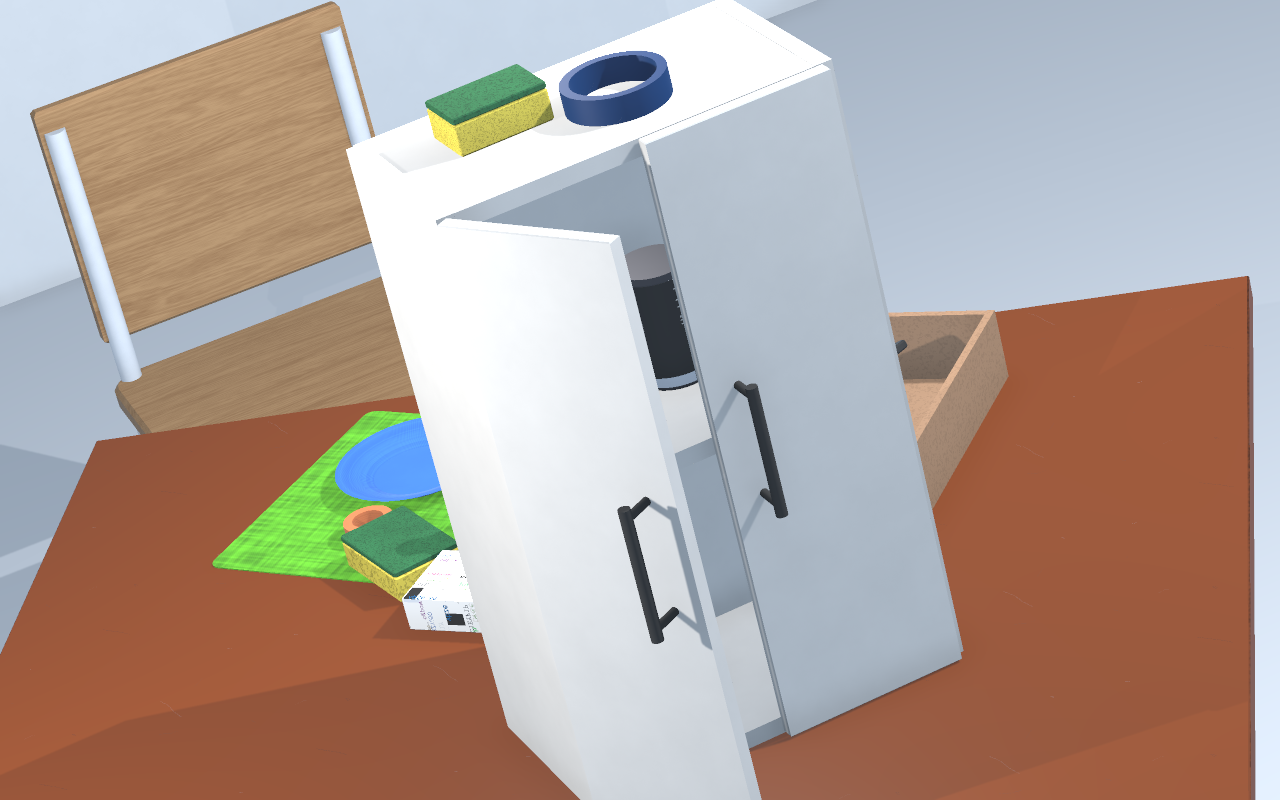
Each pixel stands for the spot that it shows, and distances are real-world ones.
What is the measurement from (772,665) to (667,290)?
34.1cm

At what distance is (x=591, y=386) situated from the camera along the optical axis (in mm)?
3577

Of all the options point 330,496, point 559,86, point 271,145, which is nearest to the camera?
point 559,86

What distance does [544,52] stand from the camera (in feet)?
24.342

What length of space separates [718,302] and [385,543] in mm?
705

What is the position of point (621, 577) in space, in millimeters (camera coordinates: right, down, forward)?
(-15, 147, 3673)

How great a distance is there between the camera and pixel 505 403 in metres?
3.645

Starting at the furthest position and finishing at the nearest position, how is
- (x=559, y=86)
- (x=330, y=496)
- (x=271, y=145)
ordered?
(x=271, y=145)
(x=330, y=496)
(x=559, y=86)

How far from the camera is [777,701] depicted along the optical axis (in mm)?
3895

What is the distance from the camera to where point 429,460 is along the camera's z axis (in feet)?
14.785

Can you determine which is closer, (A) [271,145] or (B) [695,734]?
(B) [695,734]

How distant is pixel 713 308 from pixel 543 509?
0.221 metres

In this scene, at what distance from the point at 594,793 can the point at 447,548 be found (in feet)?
1.654

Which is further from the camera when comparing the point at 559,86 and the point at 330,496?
the point at 330,496

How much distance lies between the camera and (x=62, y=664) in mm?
4314

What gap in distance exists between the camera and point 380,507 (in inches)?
173.56

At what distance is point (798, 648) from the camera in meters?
3.870

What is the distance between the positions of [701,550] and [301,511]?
1.923 feet

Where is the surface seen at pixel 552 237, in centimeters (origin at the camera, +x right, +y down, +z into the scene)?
(-6.9, -12.9, 351.6)

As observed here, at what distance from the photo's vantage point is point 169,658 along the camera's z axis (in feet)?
14.033

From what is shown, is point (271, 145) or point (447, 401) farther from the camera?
point (271, 145)

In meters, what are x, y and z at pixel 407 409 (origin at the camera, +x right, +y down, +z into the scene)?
(-0.242, 0.010, 4.630)

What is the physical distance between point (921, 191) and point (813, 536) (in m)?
3.035
